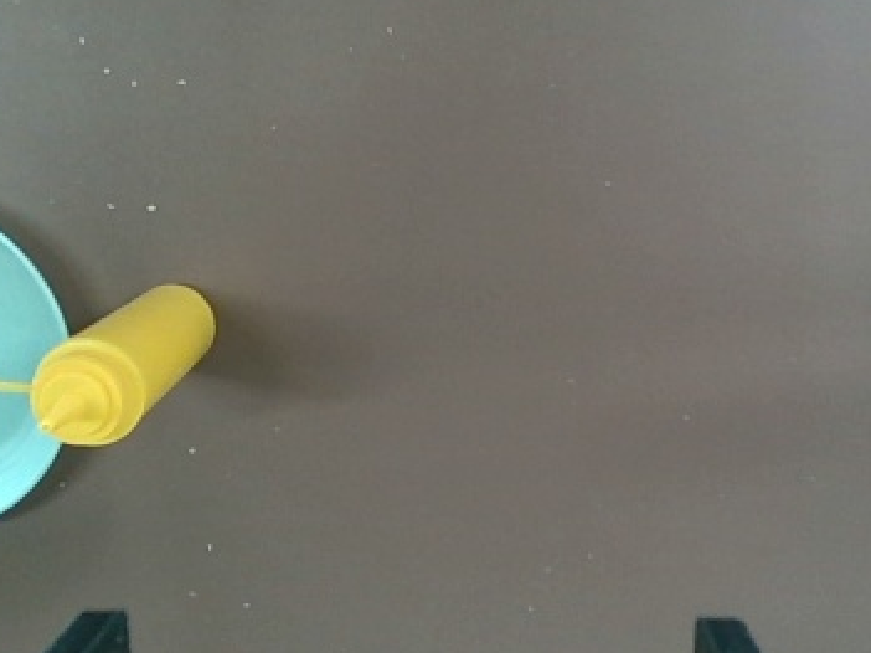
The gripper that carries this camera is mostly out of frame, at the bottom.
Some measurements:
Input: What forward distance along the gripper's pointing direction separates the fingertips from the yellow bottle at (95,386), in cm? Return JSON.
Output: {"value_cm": 23.3}
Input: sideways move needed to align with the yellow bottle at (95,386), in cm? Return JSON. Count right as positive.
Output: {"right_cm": -14.8}
